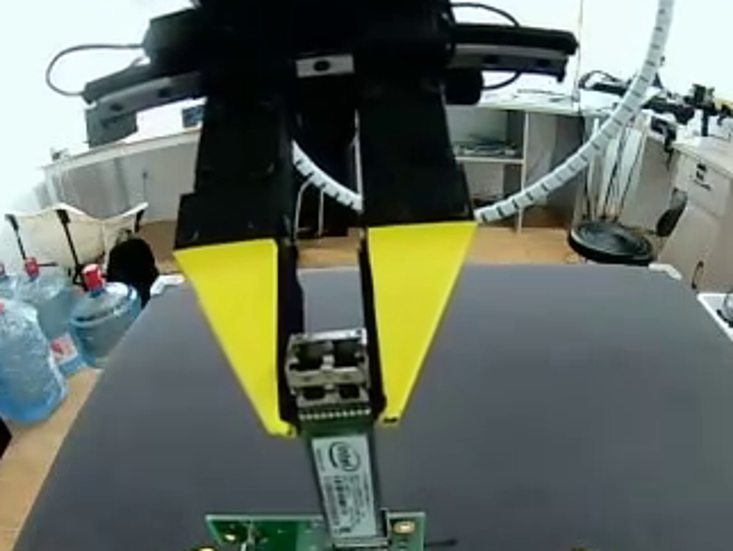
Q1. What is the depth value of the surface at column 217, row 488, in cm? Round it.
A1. 30 centimeters

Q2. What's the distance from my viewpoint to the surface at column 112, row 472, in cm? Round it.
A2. 32 centimeters

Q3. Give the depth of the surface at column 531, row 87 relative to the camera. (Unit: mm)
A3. 2515 millimeters

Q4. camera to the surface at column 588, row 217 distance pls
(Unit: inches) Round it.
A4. 96 inches

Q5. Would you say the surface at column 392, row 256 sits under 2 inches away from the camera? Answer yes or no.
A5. no

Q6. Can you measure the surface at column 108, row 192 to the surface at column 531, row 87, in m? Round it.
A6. 2.73 meters

